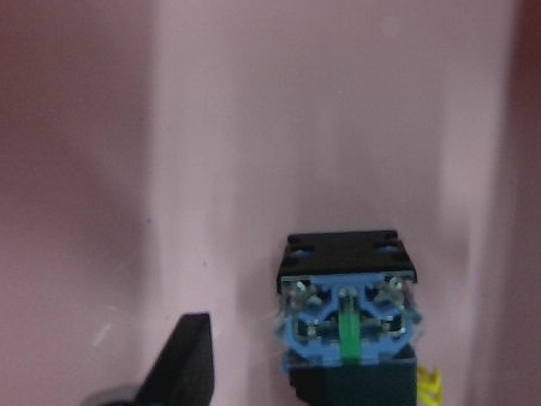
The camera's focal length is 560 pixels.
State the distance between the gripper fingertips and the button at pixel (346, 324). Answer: ~2.7 centimetres
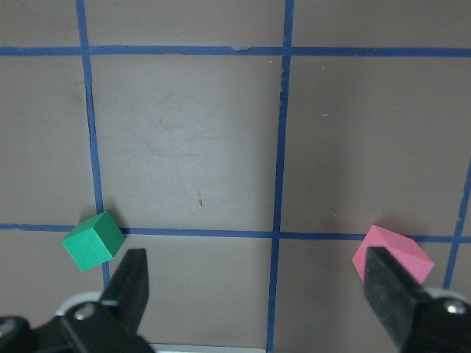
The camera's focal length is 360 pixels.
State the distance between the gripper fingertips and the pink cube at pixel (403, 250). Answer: ~33.9 centimetres
